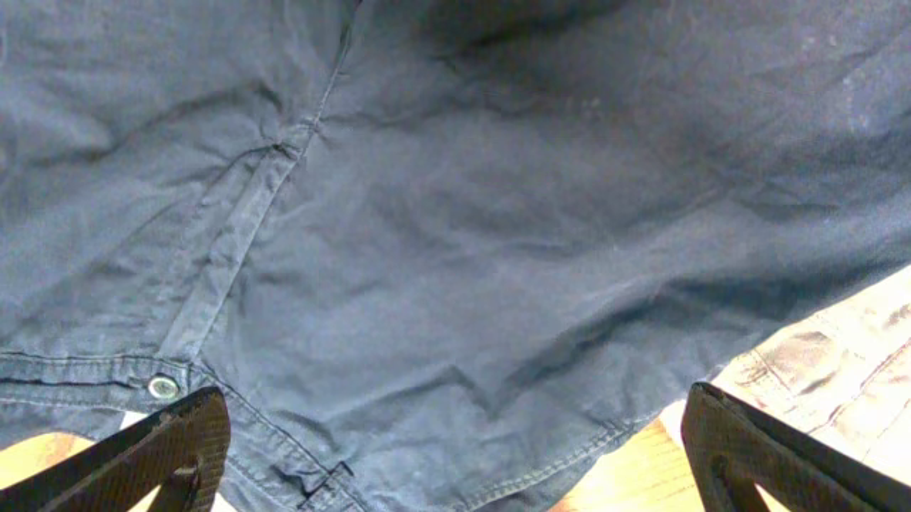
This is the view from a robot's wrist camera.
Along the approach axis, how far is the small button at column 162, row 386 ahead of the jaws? It's 13 centimeters.
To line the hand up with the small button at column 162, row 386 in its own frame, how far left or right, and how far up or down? Aligning the claw with the small button at column 162, row 386 in the gripper's own frame takes 17 centimeters left and 11 centimeters down.
